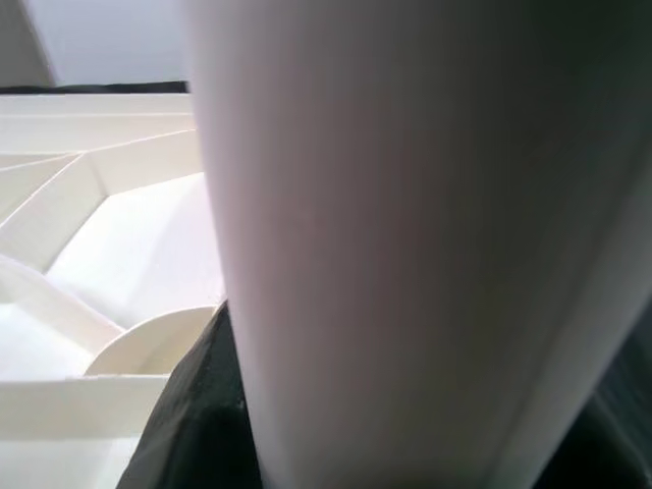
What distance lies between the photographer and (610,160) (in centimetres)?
4.5

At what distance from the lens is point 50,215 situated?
20.9 cm

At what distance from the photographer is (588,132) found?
0.042 meters

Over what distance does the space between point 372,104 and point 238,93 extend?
1.7 cm

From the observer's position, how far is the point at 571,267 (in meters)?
0.050

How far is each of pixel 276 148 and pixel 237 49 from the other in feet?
0.039

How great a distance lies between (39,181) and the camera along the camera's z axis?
0.716 ft

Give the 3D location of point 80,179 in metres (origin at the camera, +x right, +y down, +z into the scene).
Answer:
(-0.137, -0.034, 0.229)

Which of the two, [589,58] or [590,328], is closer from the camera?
[589,58]

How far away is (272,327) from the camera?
5.8 cm

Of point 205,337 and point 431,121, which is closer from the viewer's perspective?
point 431,121

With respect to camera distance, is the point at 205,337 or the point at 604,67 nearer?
the point at 604,67

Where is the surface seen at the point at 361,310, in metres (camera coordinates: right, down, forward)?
(0.004, 0.009, 0.052)

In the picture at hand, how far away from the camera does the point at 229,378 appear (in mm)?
61

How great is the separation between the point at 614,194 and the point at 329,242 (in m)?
0.034

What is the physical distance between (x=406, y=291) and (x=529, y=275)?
15mm

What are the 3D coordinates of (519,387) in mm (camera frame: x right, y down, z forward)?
(28, 21, 59)

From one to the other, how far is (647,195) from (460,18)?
33 mm

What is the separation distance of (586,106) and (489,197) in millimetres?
13

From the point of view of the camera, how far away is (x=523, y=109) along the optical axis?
1.59 inches

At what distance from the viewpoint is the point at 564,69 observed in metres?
0.039
